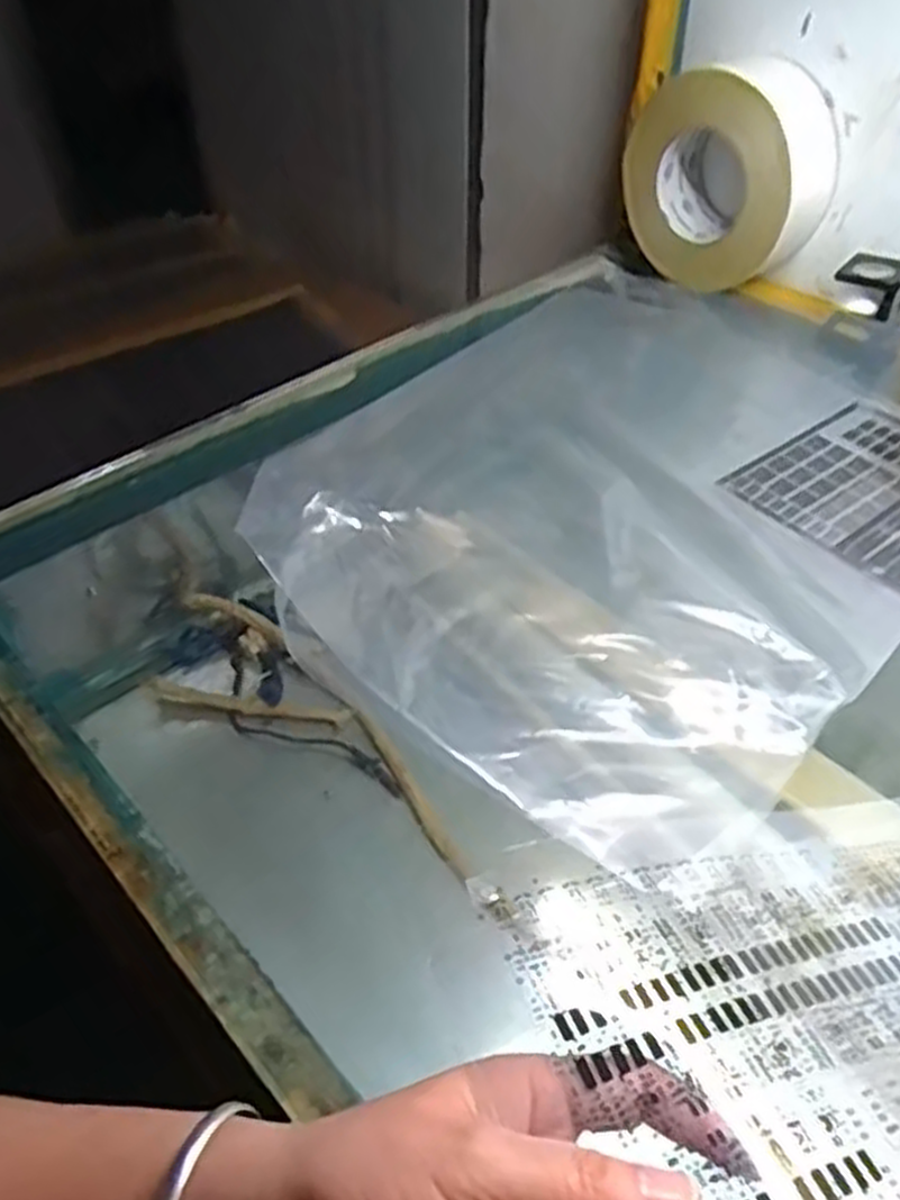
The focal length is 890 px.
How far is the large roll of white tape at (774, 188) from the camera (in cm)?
64.5
